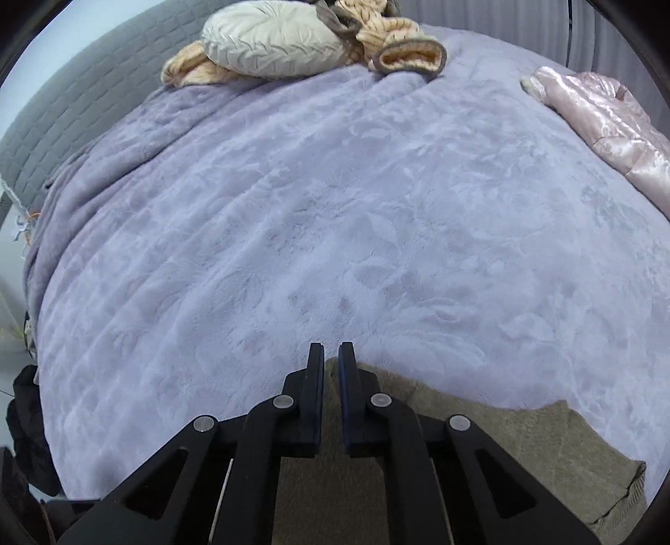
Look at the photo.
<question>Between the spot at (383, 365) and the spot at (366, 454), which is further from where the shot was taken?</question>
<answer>The spot at (383, 365) is the more distant one.</answer>
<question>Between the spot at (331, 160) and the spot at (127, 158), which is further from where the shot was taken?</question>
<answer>The spot at (127, 158) is the more distant one.</answer>
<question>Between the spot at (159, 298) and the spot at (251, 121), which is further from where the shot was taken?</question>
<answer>The spot at (251, 121) is the more distant one.</answer>
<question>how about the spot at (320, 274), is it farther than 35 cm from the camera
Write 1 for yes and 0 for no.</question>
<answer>0</answer>
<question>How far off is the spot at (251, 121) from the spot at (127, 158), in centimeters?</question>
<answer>That's roughly 29.5 cm.</answer>
